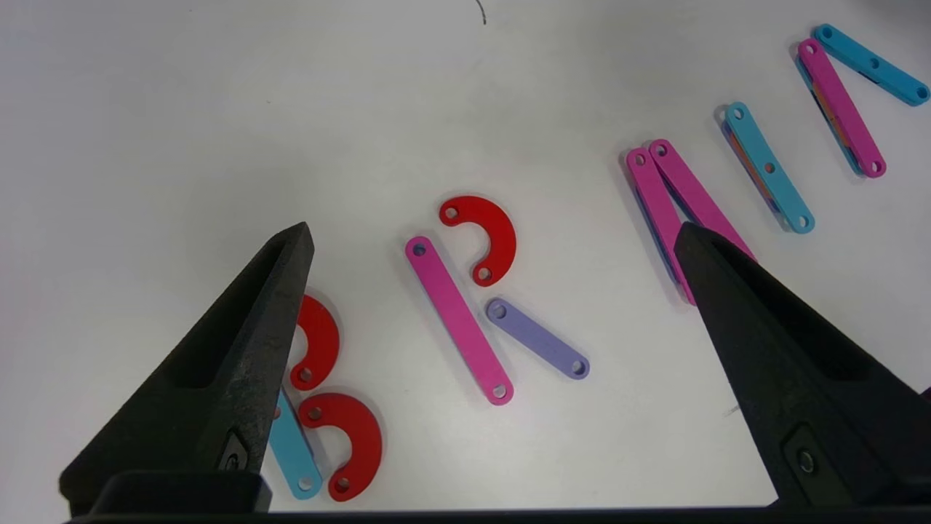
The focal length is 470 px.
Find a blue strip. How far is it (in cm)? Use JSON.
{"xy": [787, 199], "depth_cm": 37.2}
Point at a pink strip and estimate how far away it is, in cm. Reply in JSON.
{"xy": [476, 351], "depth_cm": 32.7}
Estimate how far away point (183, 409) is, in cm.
7.2
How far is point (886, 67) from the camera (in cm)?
40.1
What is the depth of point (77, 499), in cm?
6.1
